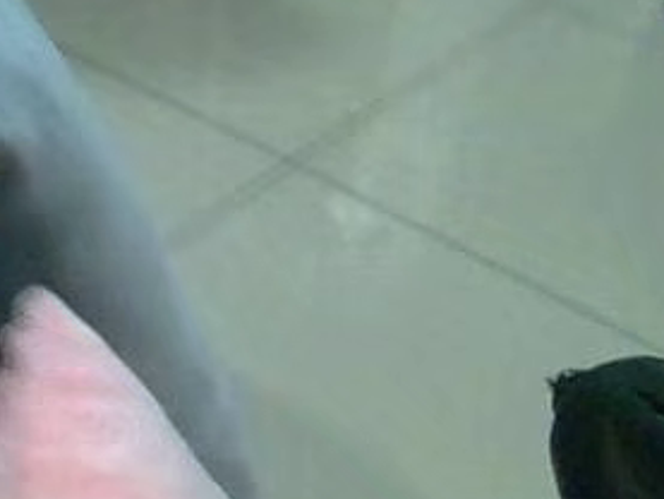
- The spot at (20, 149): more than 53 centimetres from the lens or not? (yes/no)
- No
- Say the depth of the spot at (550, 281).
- 90.8 centimetres
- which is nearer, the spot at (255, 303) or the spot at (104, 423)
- The spot at (104, 423)
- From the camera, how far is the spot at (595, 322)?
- 87.7 centimetres
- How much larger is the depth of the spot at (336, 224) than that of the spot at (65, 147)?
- 54.7 centimetres
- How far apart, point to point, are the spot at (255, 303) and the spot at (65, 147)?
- 46.1 centimetres
